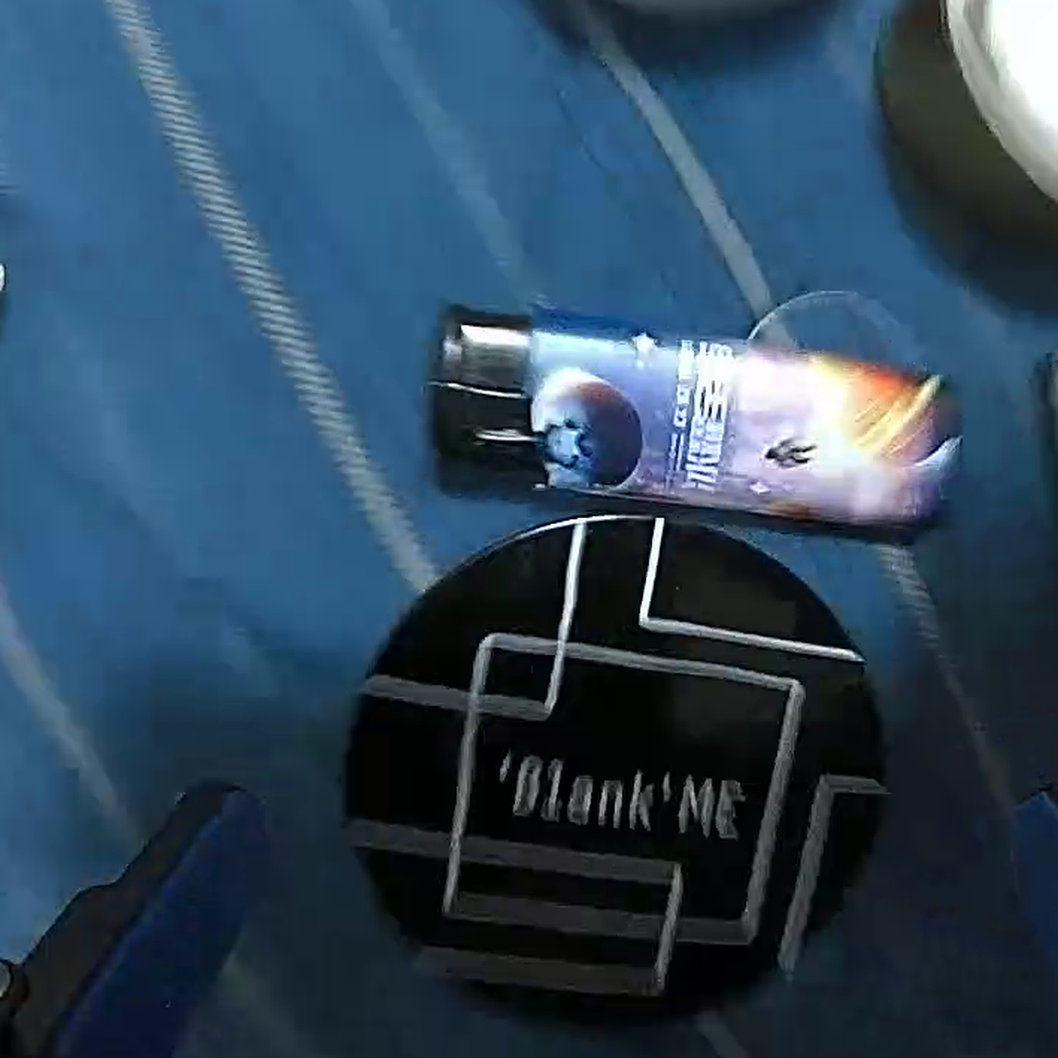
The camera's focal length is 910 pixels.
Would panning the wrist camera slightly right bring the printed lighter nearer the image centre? yes
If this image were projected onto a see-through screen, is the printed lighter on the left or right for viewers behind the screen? left
